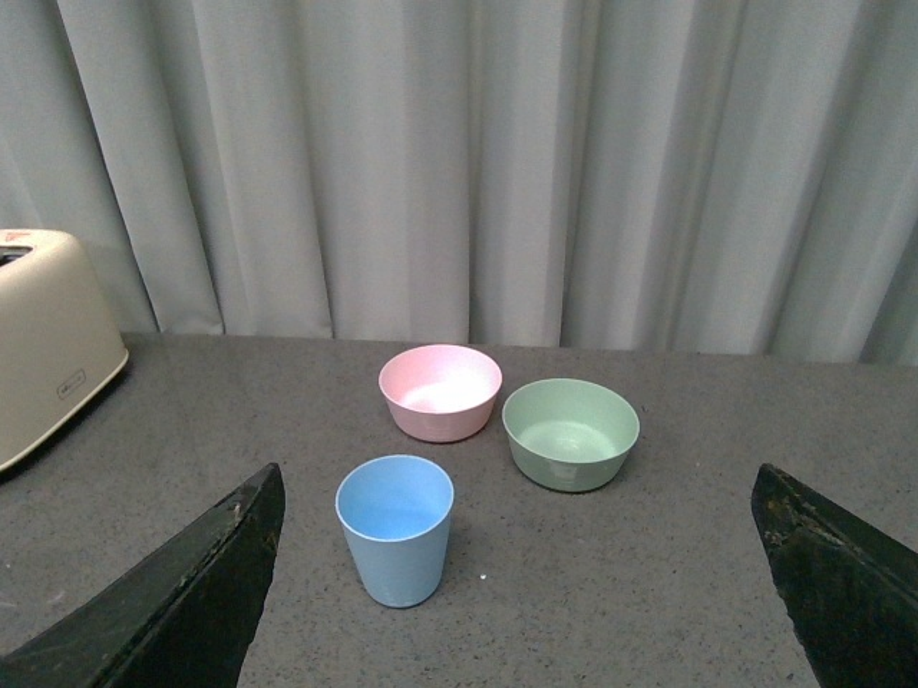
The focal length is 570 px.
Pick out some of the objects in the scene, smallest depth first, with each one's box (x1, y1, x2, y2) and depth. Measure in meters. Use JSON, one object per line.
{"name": "blue cup", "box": [336, 454, 455, 608], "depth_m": 0.420}
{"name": "cream toaster", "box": [0, 229, 128, 472], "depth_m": 0.543}
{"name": "green bowl", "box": [502, 378, 640, 492], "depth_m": 0.550}
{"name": "gray curtain", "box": [0, 0, 918, 364], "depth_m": 0.611}
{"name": "pink bowl", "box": [379, 344, 502, 443], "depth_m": 0.611}

